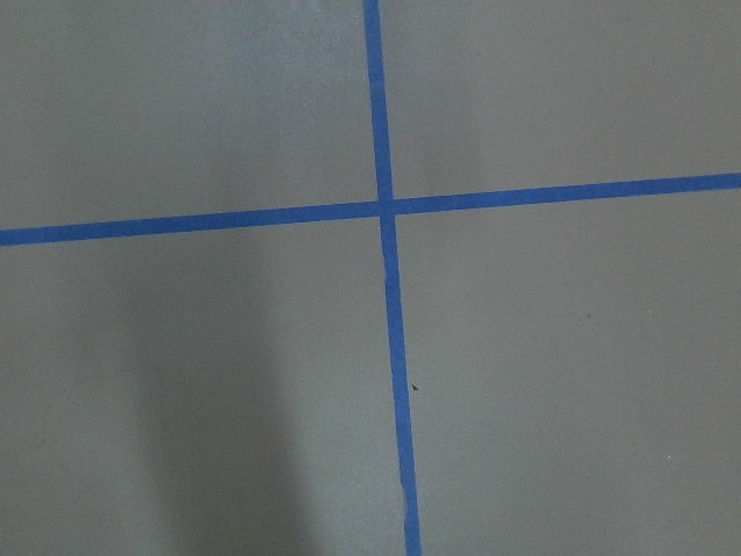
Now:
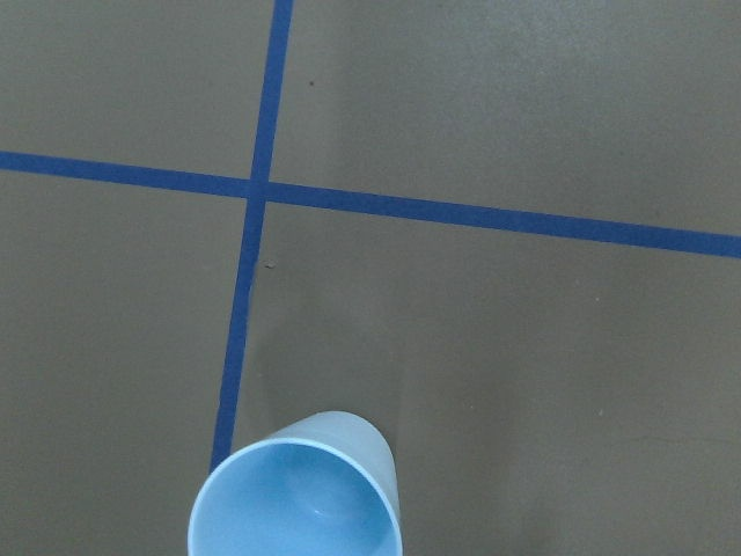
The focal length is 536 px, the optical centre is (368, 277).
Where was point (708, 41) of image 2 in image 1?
[69, 83]
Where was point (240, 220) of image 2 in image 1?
out of view
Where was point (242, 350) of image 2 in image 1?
out of view
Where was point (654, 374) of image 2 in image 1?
[86, 332]
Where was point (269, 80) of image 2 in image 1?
out of view
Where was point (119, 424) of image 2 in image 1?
out of view
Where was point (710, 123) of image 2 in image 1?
[83, 143]
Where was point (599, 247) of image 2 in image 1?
[25, 249]
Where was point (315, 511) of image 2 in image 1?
out of view
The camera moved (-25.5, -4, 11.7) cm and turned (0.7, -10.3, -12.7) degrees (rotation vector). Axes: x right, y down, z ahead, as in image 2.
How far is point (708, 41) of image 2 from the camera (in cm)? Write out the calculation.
Match in image 1: (69, 83)
Lens distortion: small
Corrected for the turn = (69, 83) rotated by (-0.7, 10.3, 12.7) degrees = (229, 57)
Shift in x = 229 - 708 = -479 px
Pixels from centre = 229 - 368 = -139 px
Depth = (focal length * move right - pixels from centre * move ahead) / shift = (536 * (-25.5) - (-139) * 11.7) / (-479) = (-13668 - (-1626.3)) / (-479) = -12041.7 / (-479) = 25.1 cm
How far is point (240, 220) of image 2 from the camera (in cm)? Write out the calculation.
Match in image 1: out of view, so can't triangulate
Depth ~ 27.9 cm
